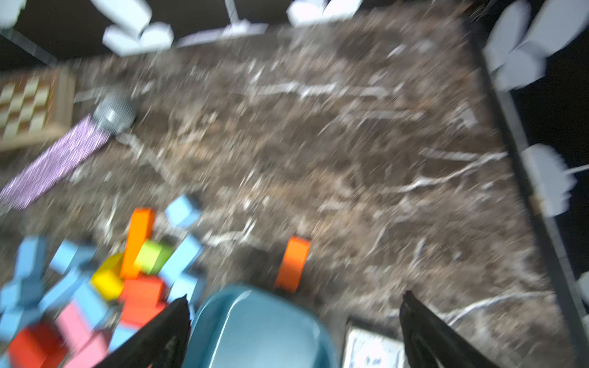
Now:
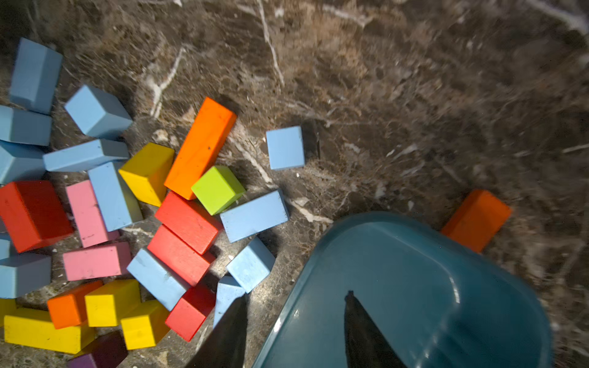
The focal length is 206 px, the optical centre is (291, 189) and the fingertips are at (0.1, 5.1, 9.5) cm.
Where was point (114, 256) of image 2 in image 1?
[97, 347]
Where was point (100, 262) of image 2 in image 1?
[88, 357]
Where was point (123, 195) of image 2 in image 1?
[96, 299]
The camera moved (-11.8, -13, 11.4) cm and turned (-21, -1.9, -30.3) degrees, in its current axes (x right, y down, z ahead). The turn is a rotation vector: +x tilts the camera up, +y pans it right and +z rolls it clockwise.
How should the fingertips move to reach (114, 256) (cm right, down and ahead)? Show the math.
Same point in image 1: (97, 347)
Lens distortion: small, but non-square pixels can throw off triangulation
Depth by eye ≈ 20.7 cm
Right of the camera ≈ -17.8 cm
Down from the camera ≈ 6.3 cm
From the fingertips = (right, down, depth) − fingertips = (-17.8, 6.3, 20.7) − (0.1, 5.1, 9.5) = (-17.9, 1.2, 11.2) cm
Between the fingers? no
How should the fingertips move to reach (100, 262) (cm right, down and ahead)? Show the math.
Same point in image 1: (88, 357)
Lens distortion: small, but non-square pixels can throw off triangulation
Depth by eye ≈ 20.9 cm
Right of the camera ≈ -19.5 cm
Down from the camera ≈ 6.9 cm
From the fingertips = (right, down, depth) − fingertips = (-19.5, 6.9, 20.9) − (0.1, 5.1, 9.5) = (-19.6, 1.8, 11.4) cm
Between the fingers? no
